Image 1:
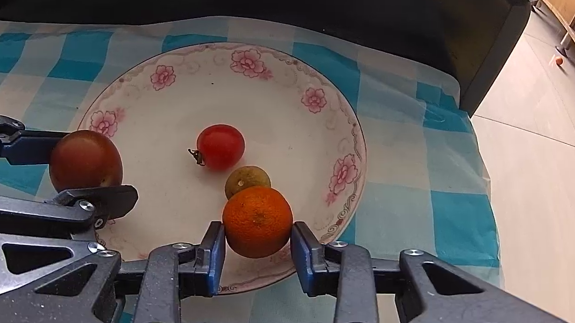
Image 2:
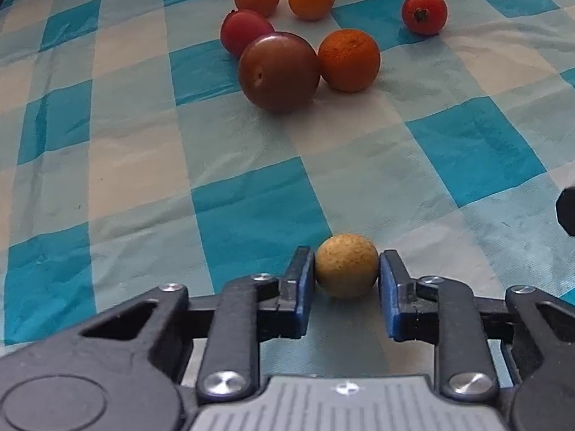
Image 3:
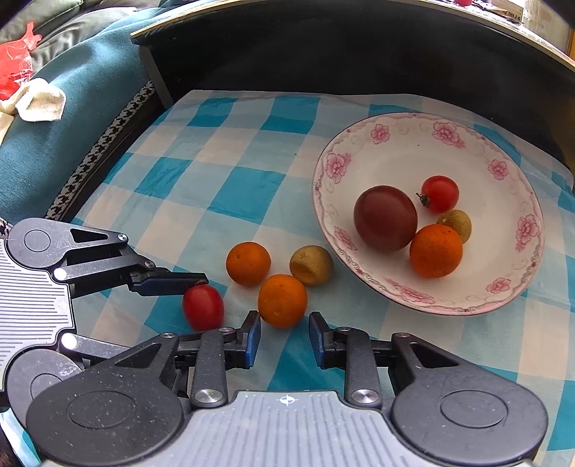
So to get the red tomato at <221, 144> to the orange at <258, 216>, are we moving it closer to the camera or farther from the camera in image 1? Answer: closer
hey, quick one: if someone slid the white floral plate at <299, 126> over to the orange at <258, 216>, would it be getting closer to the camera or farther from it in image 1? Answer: closer
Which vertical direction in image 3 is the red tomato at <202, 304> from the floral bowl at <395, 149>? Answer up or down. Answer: down
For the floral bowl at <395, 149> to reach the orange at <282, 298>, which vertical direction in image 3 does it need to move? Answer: down
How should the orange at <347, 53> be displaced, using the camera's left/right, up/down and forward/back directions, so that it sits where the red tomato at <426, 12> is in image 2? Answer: 0.047 m right, then 0.033 m up, then 0.025 m forward
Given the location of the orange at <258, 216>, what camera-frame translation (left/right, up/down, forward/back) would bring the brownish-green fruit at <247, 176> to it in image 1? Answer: 0.006 m right, then 0.012 m down, then 0.055 m back
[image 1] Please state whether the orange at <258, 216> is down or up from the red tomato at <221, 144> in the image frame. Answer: down
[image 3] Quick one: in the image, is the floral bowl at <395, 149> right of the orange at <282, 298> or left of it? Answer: right
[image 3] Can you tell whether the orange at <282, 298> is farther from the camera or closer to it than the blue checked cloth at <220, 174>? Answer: closer
